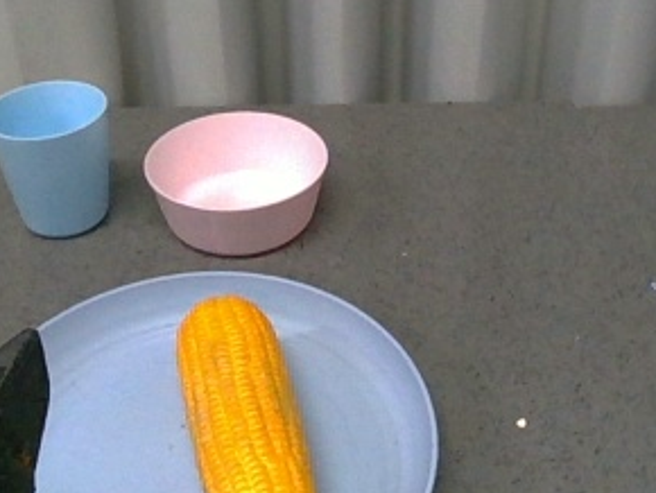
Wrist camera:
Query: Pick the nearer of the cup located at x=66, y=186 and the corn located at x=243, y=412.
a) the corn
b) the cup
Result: a
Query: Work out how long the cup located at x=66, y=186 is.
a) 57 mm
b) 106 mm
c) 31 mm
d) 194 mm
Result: b
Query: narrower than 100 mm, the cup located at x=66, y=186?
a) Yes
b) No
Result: a
